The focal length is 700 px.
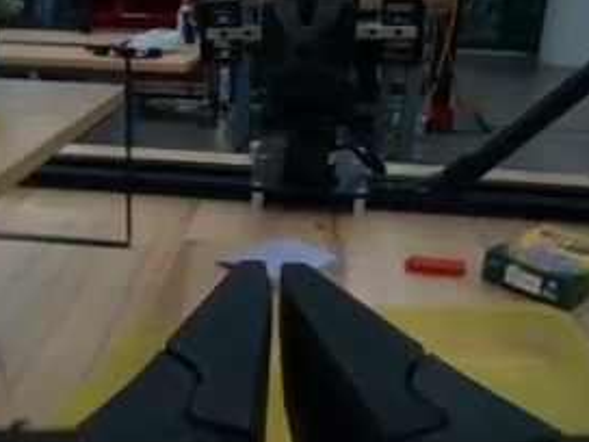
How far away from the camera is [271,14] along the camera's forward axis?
0.567 meters

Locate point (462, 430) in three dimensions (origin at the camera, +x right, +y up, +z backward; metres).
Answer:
(0.014, -0.017, -0.062)

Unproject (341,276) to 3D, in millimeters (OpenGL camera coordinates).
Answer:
(37, -46, -609)

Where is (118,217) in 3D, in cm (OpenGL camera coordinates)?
(-18.0, 0.3, -70.0)

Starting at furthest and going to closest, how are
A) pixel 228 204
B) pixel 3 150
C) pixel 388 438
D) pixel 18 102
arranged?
1. pixel 228 204
2. pixel 18 102
3. pixel 3 150
4. pixel 388 438

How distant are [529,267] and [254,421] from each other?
1.829 feet

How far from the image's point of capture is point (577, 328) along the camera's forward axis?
52.0 cm

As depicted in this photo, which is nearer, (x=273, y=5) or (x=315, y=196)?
(x=273, y=5)

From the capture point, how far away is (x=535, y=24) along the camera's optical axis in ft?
14.761

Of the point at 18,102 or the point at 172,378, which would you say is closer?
the point at 172,378

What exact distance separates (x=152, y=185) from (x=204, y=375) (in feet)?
2.385

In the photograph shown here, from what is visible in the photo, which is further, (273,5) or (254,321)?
(273,5)

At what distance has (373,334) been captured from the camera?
0.080m

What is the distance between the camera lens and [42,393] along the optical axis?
1.399 feet

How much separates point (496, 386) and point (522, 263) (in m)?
0.157

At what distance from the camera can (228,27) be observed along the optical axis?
589 millimetres

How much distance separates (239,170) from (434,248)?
245mm

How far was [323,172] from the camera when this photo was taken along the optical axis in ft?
2.469

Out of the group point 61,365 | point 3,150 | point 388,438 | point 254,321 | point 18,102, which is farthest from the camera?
point 18,102

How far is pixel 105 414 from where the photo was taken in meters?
0.061

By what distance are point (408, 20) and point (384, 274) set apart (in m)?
0.215

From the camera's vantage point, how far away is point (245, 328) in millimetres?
81
